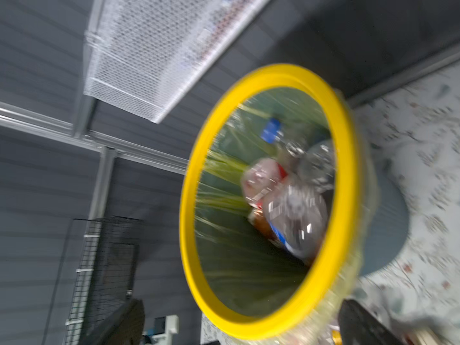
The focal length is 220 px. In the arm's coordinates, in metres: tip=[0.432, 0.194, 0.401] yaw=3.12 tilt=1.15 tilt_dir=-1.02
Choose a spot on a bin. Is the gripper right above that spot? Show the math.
Bin: at (230, 255)
Where the gripper would land: (436, 292)
Gap right in the image: about -0.193 m
Gap up in the image: about 0.052 m
Image right, in the arm's axes = (cos(yaw), sin(yaw)) = (cos(3.12), sin(3.12)) = (-1.000, 0.022)
Image up, in the arm's axes = (-sin(yaw), cos(yaw)) = (-0.022, -1.000)
Move = gap right * image right + gap up * image up = -0.193 * (-1.000, 0.022) + 0.052 * (-0.022, -1.000) = (0.192, -0.056) m
Goal = tip + move = (0.432, 0.194) + (0.192, -0.056) = (0.624, 0.138) m
Length of the move = sqrt(0.192^2 + (-0.056)^2) = 0.200 m
Lined up (within 0.02 m)? 0.200 >= 0.02, so no
